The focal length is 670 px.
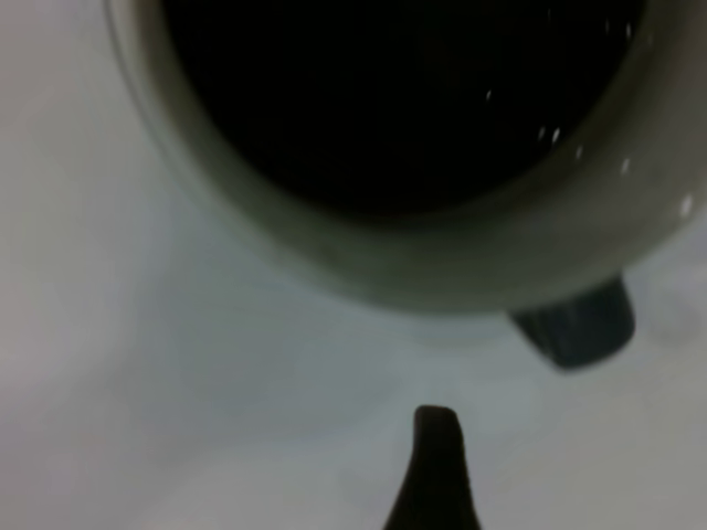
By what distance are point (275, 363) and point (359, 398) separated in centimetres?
3.3

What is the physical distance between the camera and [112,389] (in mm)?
211

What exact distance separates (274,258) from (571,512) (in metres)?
0.171

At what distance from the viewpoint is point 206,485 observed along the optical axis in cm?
23.5

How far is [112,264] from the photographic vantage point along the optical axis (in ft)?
0.633

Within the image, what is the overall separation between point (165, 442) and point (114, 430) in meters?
0.017

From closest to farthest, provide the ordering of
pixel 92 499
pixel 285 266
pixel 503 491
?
pixel 285 266 < pixel 92 499 < pixel 503 491

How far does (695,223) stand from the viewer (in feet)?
0.738

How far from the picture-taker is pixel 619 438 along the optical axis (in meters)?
0.264

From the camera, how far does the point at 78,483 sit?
0.735ft

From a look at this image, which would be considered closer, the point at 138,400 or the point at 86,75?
the point at 86,75

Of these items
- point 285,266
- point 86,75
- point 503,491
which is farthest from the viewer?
point 503,491

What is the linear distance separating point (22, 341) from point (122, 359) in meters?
0.028

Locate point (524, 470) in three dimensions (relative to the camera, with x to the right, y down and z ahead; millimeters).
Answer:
(68, 78, 262)

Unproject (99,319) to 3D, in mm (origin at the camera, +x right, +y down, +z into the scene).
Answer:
(-73, 14, 200)

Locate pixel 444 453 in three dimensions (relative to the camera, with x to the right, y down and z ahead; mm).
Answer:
(15, 29, 105)

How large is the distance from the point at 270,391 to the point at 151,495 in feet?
0.184

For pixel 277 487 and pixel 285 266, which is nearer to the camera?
pixel 285 266

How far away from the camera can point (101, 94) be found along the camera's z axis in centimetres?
17.3

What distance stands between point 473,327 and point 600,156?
6.7cm

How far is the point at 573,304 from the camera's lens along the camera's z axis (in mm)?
230

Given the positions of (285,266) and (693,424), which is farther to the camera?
(693,424)

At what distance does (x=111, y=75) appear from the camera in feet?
0.563
